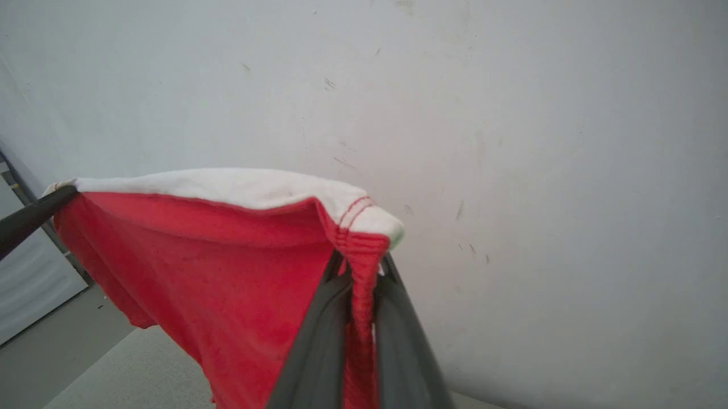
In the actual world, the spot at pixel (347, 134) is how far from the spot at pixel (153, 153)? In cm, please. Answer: 43.7 cm
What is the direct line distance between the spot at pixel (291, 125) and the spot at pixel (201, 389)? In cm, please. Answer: 43.1 cm
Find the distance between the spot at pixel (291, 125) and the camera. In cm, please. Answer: 36.1 cm
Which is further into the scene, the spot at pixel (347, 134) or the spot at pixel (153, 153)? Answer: The spot at pixel (153, 153)
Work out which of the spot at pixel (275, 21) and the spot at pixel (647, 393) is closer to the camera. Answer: The spot at pixel (275, 21)
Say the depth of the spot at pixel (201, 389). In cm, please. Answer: 42.9 cm
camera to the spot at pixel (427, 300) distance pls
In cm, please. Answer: 43.6 cm
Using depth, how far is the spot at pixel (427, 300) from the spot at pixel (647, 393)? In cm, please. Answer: 32.1 cm
